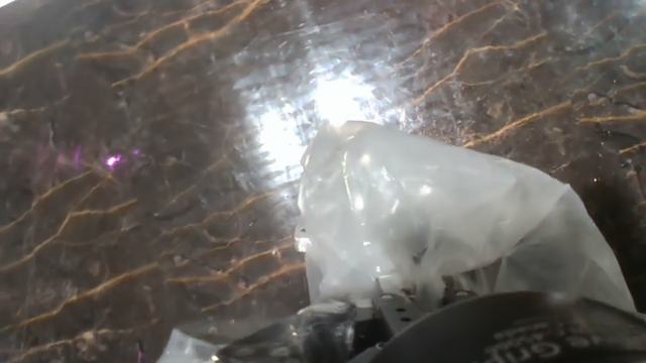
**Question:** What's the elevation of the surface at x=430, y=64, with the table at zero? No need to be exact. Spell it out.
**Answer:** Zero millimetres.

